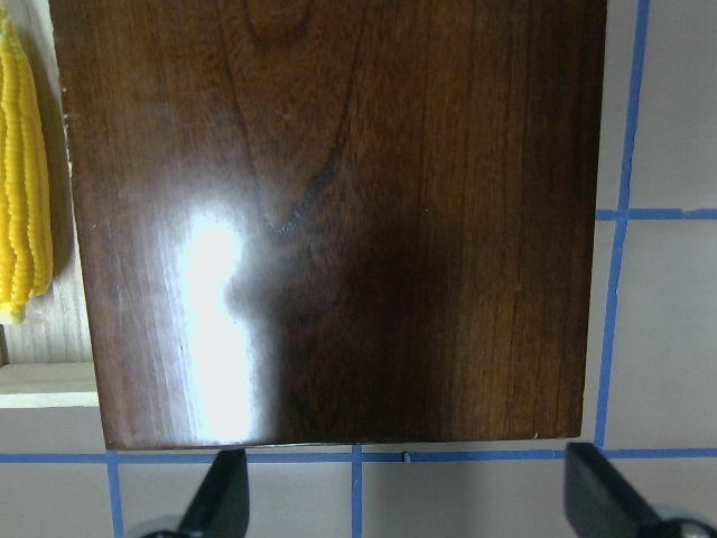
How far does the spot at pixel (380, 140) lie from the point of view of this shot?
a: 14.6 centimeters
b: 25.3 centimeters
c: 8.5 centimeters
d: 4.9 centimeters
b
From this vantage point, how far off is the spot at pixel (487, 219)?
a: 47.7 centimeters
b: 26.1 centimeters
b
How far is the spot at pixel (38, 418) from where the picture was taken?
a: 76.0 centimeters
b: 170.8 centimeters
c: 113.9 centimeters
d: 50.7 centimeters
d
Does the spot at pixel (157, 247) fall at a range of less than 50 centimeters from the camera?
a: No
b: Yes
b
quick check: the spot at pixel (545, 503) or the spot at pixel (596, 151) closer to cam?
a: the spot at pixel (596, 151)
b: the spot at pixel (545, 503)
a
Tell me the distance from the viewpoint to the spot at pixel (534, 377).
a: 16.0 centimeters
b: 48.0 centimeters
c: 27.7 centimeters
c
